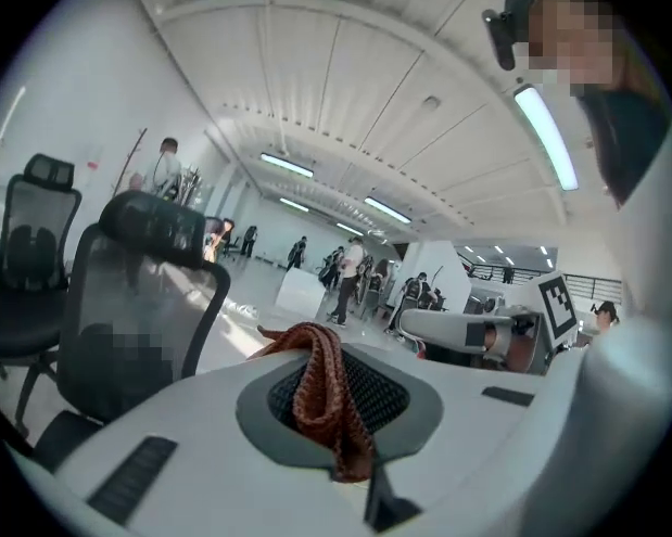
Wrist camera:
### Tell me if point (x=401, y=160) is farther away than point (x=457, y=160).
yes

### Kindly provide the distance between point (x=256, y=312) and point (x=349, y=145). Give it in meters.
My estimate is 3.02 meters.

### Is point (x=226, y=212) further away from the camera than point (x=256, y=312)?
yes

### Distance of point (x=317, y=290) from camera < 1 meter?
no

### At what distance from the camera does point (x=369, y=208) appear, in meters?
4.49 meters from the camera.

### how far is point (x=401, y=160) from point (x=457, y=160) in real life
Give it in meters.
About 0.86 meters.

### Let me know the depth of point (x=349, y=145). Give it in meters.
Point (x=349, y=145) sits about 2.34 meters away.

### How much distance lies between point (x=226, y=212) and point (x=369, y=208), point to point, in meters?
Roughly 4.27 meters.

